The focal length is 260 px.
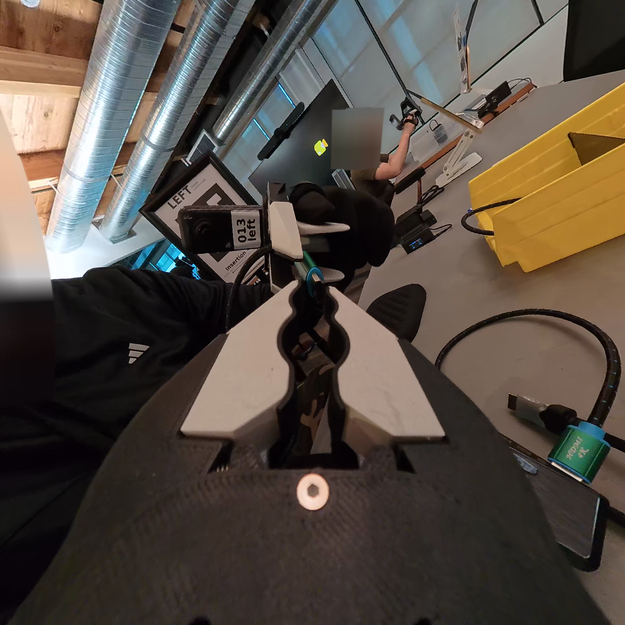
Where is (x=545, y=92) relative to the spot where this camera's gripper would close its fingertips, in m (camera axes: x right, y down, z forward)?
(0.966, -0.898, 0.936)

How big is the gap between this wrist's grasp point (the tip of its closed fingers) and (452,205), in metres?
0.823

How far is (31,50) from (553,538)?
13.195 feet

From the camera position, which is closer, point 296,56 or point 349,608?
point 349,608

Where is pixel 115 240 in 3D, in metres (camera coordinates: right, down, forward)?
(-3.418, -1.248, 4.540)

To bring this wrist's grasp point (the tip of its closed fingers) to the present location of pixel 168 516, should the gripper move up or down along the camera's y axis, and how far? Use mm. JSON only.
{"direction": "down", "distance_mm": 51}

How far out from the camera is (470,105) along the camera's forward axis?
6.946 ft

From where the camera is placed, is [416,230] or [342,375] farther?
[416,230]

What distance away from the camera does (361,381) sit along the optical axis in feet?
0.255

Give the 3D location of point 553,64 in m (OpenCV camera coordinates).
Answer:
(3.049, -3.140, 3.322)

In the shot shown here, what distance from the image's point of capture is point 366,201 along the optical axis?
0.226 m

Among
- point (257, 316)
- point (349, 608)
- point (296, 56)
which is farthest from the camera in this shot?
point (296, 56)

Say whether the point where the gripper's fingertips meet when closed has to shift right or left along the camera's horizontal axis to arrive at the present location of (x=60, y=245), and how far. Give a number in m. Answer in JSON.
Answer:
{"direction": "left", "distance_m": 3.481}

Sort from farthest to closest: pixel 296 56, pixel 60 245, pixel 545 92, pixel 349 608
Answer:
pixel 296 56
pixel 60 245
pixel 545 92
pixel 349 608

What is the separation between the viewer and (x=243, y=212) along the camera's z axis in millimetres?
268

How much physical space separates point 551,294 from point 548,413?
0.172m

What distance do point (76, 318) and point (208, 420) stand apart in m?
0.399

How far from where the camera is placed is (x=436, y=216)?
811mm

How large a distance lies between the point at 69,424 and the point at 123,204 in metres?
4.916

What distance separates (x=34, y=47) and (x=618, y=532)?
4.097 m

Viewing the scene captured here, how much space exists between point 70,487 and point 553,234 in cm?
58.9

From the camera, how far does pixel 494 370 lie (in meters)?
0.280

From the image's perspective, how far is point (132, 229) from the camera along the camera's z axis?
4915 mm

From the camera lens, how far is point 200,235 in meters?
0.256

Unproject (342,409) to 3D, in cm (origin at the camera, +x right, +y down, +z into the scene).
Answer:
(0.8, 2.6, 7.0)

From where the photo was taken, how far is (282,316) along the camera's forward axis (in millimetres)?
105
